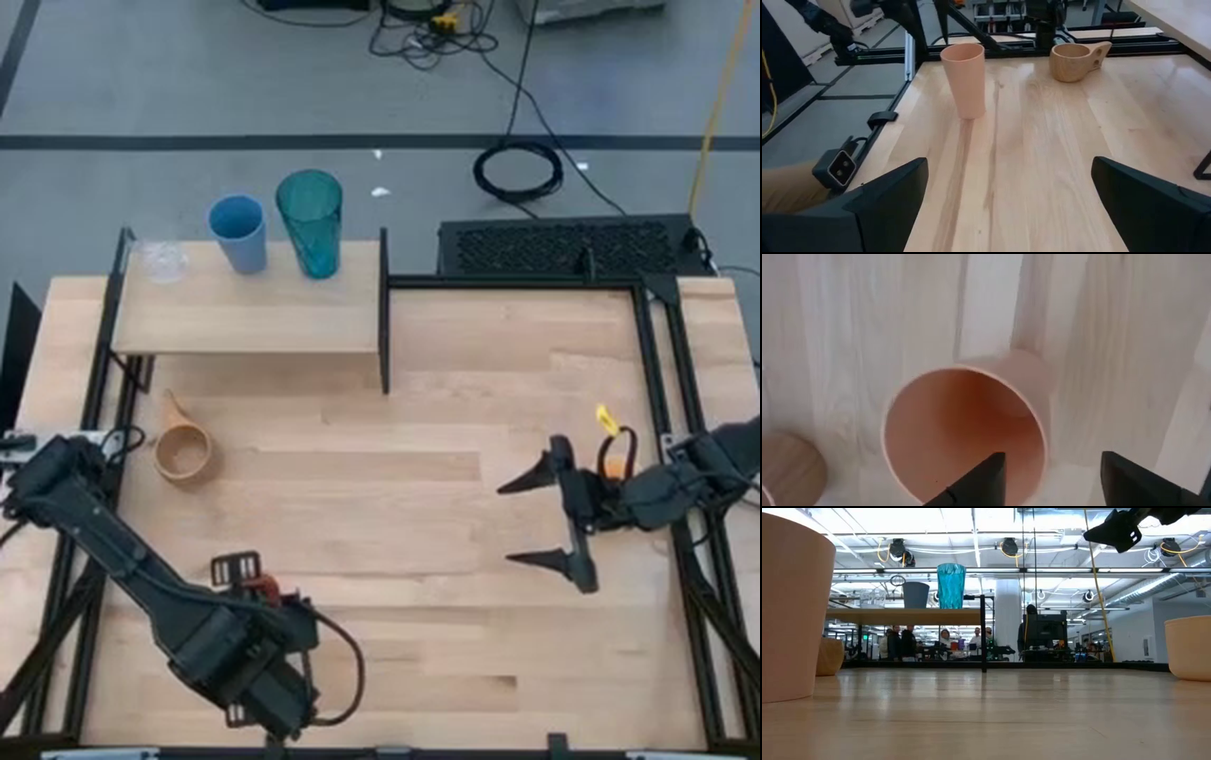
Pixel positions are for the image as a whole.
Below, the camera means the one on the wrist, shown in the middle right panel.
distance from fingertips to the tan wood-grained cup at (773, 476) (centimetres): 27
